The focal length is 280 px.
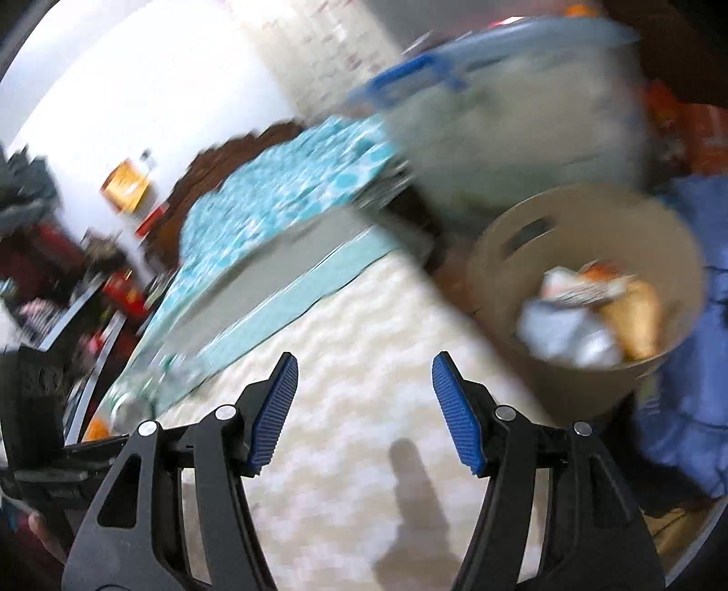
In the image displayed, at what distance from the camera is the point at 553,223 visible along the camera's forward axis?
0.841 feet

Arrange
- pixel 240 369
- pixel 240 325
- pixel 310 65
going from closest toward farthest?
1. pixel 240 369
2. pixel 240 325
3. pixel 310 65

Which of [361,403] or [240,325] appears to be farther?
[240,325]

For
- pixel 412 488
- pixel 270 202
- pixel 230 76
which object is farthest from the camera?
pixel 230 76

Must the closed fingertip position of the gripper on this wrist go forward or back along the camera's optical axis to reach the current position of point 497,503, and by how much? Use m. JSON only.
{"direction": "back", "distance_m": 0.086}

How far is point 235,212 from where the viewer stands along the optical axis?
5.112ft

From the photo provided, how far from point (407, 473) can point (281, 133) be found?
2.568m

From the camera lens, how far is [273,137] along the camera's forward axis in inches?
81.42

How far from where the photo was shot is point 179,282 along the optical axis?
3.296 feet

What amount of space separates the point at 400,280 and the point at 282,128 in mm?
2449

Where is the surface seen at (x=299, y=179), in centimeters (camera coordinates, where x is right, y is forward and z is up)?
(-24.8, 98.8, 43.0)

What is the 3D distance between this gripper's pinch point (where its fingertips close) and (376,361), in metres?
0.064

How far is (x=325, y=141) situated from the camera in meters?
1.392

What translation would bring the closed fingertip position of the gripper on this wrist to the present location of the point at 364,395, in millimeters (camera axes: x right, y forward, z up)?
(-1, 46, -31)

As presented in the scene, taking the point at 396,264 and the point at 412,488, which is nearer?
the point at 412,488

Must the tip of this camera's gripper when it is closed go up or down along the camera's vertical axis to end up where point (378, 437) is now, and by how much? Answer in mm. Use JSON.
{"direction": "down", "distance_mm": 48}

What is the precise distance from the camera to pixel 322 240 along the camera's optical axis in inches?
16.51

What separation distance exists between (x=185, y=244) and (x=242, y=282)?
1.701 m

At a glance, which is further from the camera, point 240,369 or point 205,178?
point 205,178

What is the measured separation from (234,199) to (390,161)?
162.1cm

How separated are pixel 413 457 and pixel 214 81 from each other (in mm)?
2802

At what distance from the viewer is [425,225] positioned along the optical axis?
0.626 meters

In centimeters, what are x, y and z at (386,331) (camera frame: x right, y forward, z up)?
(1.7, 20.6, -2.8)

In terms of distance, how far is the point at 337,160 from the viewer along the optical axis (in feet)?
2.848

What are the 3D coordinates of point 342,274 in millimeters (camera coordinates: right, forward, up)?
(-24, 309, 20)

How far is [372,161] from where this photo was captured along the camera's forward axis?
1.920 feet

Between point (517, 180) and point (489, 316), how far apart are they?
0.675 ft
